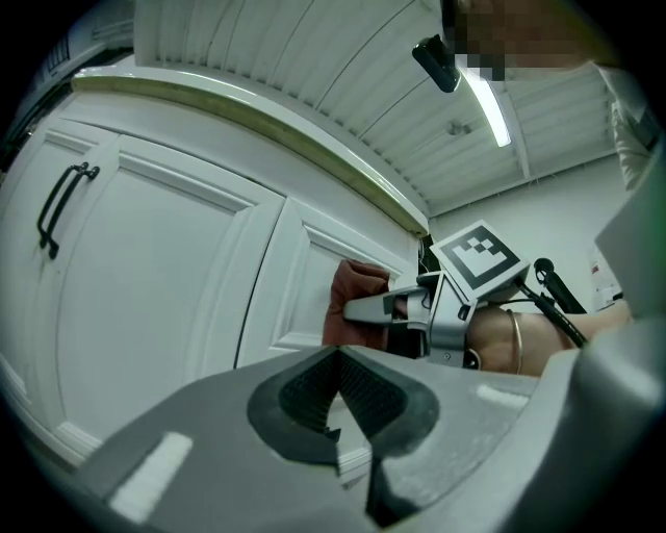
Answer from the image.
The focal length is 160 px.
<question>The cloth near (354, 296) — depth? Report lengths in centimeters. Roughly is fine. Format: JSON</question>
<answer>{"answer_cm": 18}</answer>
<question>Going by depth from the camera, is the spot at pixel (242, 224) the nearer one relative to the spot at pixel (395, 268)? Format: JSON</question>
<answer>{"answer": true}</answer>
<question>camera to the spot at pixel (276, 130) distance pls
Report lengths in centimeters. Roughly is fine. Format: JSON</question>
<answer>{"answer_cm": 19}</answer>
<question>Identify the one closer to the camera: the spot at pixel (323, 151) or the spot at pixel (364, 328). Format: JSON</question>
<answer>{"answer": "spot at pixel (364, 328)"}</answer>
<question>Calculate the distance from the cloth near (354, 296) to the spot at pixel (364, 328). Report lengths in centimeters. Roughly is fine. Format: JSON</question>
<answer>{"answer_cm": 4}</answer>
<question>the depth at the spot at pixel (398, 169)? Report lengths in centimeters. Roughly is fine. Format: JSON</question>
<answer>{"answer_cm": 228}</answer>
<question>Is the spot at pixel (459, 205) out past 420 cm from the camera? Format: JSON</question>
<answer>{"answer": false}</answer>
<question>What's the 3D distance the spot at pixel (323, 151) to the spot at pixel (276, 130)? Report lengths in centimeters. Roughly is fine. Format: JSON</question>
<answer>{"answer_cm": 8}</answer>
